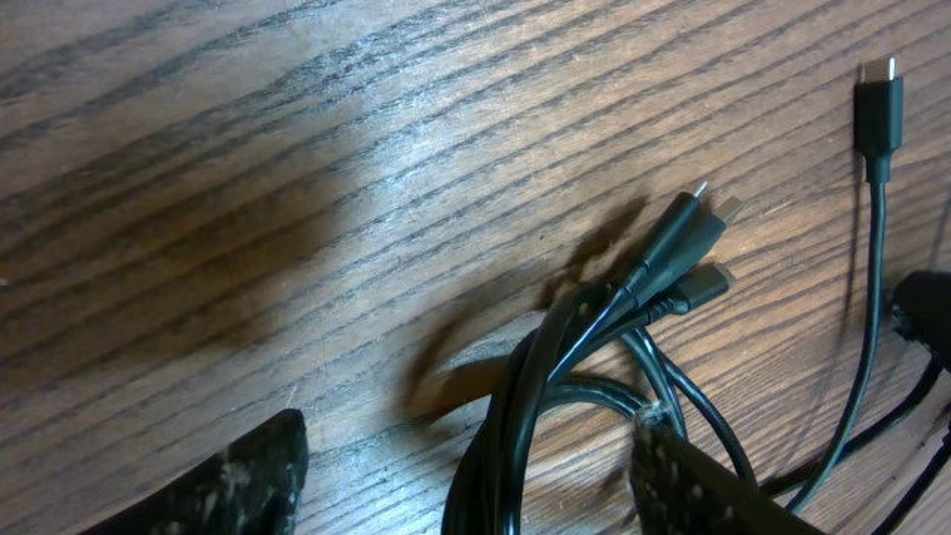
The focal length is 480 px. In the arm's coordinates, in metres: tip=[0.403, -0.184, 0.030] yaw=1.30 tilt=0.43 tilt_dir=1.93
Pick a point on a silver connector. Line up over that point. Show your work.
Silver connector: pixel (880, 69)
Going straight down, the gripper lands at: (425, 366)
Error right in the image ≈ 0.162 m
Error up in the image ≈ 0.086 m
Image right, in the arm's axes = (cos(yaw), sin(yaw)) = (cos(1.30), sin(1.30)) = (0.267, 0.964)
Image up, in the arm's axes = (-sin(yaw), cos(yaw)) = (-0.964, 0.267)
Move = error right * image right + error up * image up = 0.162 * (0.267, 0.964) + 0.086 * (-0.964, 0.267) = (-0.040, 0.179) m
Goal = tip + move = (0.403, -0.184) + (-0.040, 0.179) = (0.363, -0.005) m
Length of the move = sqrt((-0.040)^2 + 0.179^2) = 0.183 m
Lined up before the move (within 0.02 m)? 0.183 >= 0.02, so no
